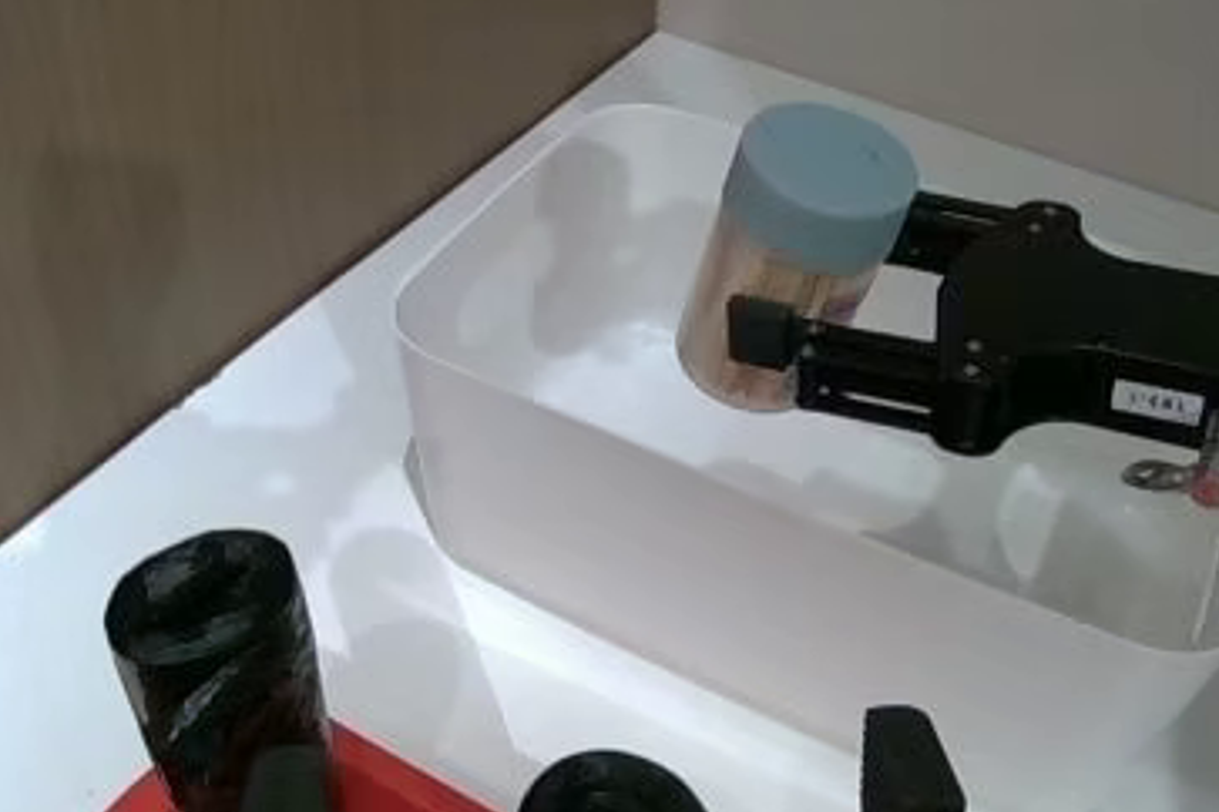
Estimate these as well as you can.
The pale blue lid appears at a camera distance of 346 millimetres.
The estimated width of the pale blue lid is 47 millimetres.
